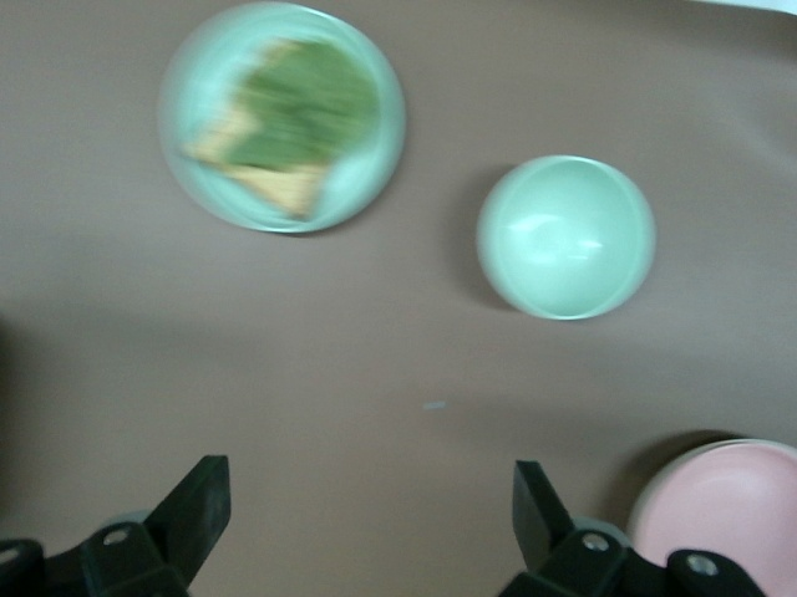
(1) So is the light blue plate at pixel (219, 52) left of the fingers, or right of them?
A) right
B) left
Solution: B
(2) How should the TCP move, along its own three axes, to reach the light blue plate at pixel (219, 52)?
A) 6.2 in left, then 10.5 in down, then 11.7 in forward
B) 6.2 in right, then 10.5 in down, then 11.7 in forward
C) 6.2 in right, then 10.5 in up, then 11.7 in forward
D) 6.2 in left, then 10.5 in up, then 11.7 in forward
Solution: D
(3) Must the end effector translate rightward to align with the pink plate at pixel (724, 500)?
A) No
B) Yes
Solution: B
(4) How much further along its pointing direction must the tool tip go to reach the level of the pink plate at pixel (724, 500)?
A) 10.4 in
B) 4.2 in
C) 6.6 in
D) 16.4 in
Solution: A
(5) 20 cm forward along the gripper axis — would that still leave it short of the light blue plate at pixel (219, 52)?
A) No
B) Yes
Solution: B
